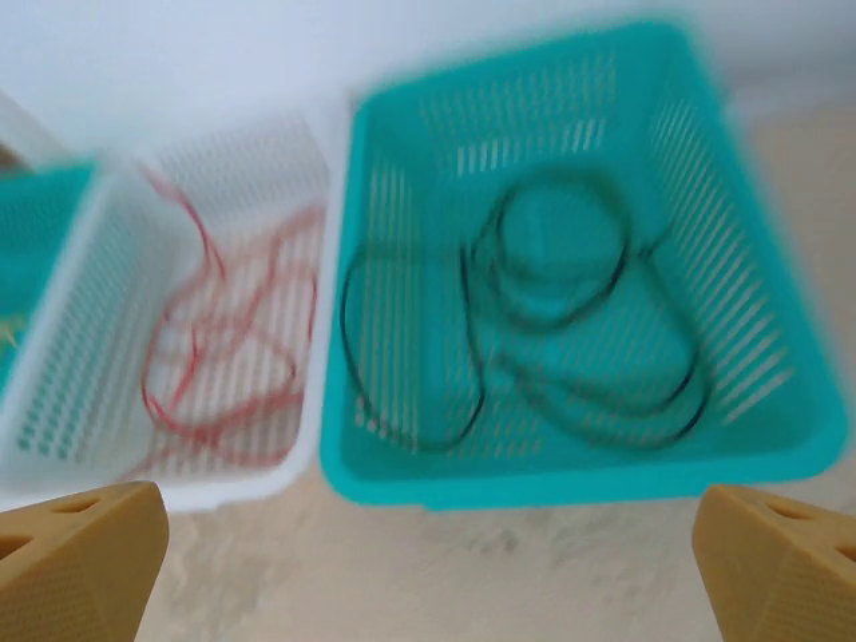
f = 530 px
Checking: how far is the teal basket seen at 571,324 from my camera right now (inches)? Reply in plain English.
The teal basket seen at 571,324 lies at roughly 15.7 inches from the camera.
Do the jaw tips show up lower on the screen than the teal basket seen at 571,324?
Yes.
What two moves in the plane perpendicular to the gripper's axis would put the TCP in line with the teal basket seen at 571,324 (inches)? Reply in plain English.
To line the gripper up with the teal basket seen at 571,324 in its own frame, it should move 4.2 inches to the right and 4.4 inches down.
